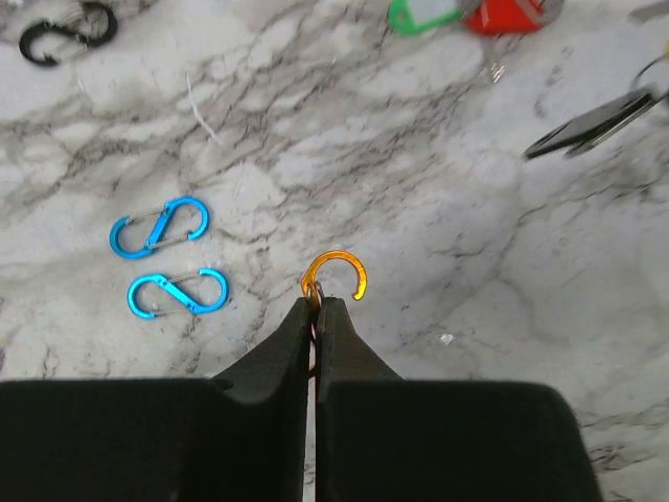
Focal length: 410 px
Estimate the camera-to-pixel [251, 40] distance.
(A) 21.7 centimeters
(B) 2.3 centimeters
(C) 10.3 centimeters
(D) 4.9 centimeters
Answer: A
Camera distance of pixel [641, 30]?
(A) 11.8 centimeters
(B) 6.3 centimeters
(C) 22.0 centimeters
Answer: C
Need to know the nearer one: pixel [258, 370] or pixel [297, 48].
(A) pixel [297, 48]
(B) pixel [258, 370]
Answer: B
